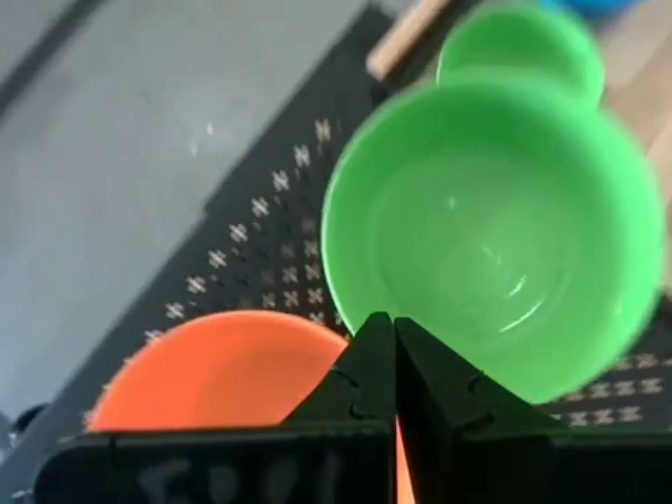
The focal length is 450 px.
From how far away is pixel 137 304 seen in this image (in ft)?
0.723

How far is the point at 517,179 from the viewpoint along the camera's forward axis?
197mm

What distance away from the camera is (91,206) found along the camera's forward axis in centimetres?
128.1

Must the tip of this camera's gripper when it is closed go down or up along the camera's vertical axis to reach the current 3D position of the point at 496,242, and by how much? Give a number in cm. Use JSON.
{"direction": "up", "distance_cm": 2.4}

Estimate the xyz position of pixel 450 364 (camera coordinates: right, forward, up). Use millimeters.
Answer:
(20, 78, -20)

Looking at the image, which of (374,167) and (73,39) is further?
(73,39)

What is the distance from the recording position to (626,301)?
15.5 centimetres

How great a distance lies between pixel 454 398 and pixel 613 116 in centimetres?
38.2

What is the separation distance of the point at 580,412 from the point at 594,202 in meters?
0.095

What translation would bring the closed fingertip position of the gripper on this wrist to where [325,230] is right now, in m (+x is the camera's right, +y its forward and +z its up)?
(-0.019, 0.056, 0.028)

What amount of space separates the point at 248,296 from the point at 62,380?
1270 mm

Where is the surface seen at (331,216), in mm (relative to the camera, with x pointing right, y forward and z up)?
(-2, 168, 13)

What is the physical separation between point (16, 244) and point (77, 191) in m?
0.226

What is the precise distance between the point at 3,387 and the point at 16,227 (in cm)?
43.6

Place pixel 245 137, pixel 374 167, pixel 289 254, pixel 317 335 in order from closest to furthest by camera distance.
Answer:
pixel 317 335
pixel 374 167
pixel 289 254
pixel 245 137

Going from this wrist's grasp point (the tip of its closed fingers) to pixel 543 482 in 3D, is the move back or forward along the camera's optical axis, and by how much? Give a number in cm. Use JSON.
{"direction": "back", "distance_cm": 7.0}

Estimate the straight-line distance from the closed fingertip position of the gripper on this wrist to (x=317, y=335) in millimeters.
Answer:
58

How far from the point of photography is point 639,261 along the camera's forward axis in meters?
0.155

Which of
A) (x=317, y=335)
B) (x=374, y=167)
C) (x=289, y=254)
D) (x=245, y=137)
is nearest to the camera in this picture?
(x=317, y=335)

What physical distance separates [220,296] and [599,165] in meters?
0.171

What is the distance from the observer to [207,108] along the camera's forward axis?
1.281m

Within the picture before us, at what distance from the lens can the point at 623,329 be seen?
0.151 m

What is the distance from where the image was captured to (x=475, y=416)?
0.061m

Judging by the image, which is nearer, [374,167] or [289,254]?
[374,167]

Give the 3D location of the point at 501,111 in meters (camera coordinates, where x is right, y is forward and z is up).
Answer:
(0.066, 0.176, 0.056)

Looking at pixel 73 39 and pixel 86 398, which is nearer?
pixel 86 398

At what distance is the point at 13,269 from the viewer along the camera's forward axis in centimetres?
128.4
